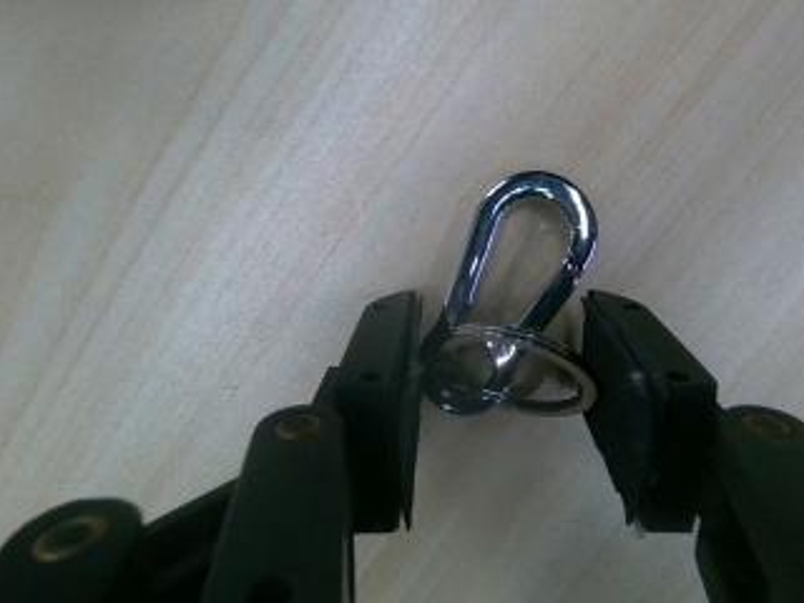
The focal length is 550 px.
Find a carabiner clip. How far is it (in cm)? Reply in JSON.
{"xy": [466, 395], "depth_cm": 9.3}
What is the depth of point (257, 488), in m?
0.057
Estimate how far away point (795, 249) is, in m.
0.112
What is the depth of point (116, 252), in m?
0.105
